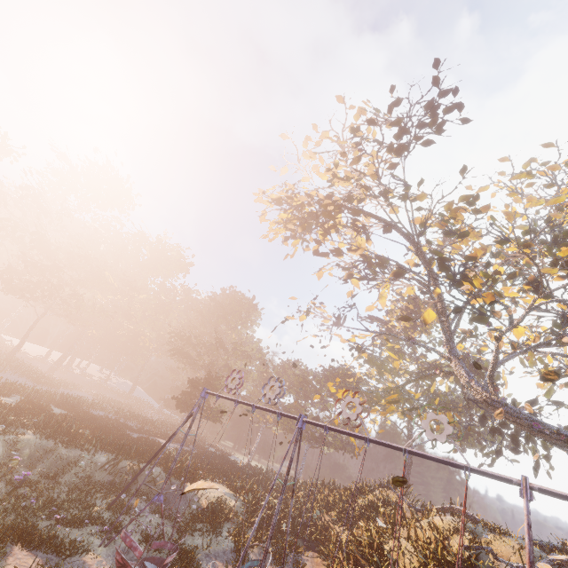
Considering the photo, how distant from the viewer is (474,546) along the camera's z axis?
1094 centimetres

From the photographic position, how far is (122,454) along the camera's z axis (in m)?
19.1

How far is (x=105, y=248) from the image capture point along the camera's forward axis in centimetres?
6425

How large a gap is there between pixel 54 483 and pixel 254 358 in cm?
4348

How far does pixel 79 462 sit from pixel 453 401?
39.7 m

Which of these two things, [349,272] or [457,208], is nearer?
[457,208]

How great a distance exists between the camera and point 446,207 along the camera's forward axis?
16062 millimetres

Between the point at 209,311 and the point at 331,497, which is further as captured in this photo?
the point at 209,311

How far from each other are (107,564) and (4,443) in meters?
9.49

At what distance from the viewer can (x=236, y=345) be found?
48094mm

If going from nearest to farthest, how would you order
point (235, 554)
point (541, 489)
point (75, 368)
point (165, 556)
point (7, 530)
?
point (541, 489), point (7, 530), point (165, 556), point (235, 554), point (75, 368)

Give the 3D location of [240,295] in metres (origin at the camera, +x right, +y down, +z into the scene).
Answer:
(-8.88, 2.42, 57.38)

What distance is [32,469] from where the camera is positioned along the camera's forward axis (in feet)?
46.3

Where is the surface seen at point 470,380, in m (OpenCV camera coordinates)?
(10.97, 5.65, 16.67)

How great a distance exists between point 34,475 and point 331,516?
703 inches

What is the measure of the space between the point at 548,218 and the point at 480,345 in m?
11.3

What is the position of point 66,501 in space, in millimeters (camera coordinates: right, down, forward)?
(-9128, 9128, 11898)

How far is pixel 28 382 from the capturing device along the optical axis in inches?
1544

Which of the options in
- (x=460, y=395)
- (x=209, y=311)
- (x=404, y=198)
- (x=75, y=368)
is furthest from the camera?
(x=75, y=368)

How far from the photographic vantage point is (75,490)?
46.3ft

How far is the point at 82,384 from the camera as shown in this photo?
6009cm

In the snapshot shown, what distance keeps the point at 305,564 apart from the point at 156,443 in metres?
17.9

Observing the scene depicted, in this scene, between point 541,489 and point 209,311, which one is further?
point 209,311
